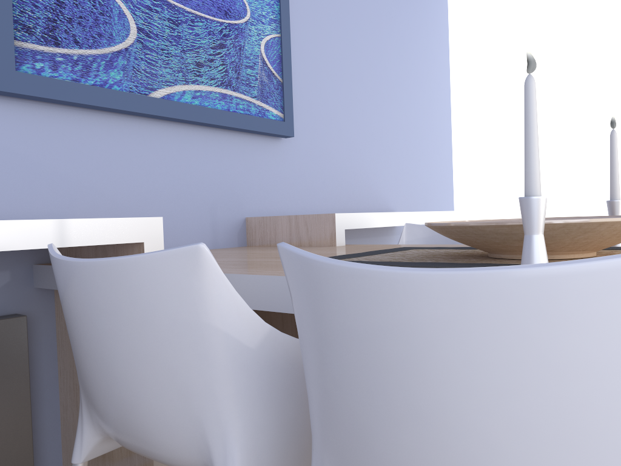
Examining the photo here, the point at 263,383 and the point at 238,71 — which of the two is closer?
the point at 263,383

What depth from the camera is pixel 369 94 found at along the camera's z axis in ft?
10.0

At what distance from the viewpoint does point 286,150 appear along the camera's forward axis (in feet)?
8.12

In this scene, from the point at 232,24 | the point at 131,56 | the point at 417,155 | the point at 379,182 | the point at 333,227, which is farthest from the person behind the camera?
the point at 417,155

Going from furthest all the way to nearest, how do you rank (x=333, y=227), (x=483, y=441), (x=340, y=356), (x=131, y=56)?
(x=333, y=227)
(x=131, y=56)
(x=340, y=356)
(x=483, y=441)

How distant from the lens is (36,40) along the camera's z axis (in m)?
1.52

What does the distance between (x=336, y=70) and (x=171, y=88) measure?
1.16m

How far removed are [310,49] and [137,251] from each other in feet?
5.41

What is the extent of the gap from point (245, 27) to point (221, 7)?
0.45 feet

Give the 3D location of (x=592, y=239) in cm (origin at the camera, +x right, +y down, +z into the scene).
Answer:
(52, 1, 100)

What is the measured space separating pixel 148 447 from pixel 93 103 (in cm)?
115

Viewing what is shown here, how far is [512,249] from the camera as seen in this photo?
108 cm

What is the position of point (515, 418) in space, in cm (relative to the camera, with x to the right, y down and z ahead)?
(18, 16, 46)

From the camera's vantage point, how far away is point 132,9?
1.76 meters

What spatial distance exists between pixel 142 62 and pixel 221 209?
631mm

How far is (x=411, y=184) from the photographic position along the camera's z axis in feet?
11.3

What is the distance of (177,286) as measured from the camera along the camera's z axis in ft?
2.51

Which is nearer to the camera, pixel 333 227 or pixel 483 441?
pixel 483 441

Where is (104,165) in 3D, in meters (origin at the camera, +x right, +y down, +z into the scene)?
(-0.67, -0.22, 1.75)

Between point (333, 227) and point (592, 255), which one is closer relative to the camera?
point (592, 255)

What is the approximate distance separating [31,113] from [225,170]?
77 centimetres

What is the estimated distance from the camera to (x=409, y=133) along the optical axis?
3441mm

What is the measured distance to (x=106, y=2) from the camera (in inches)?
66.5
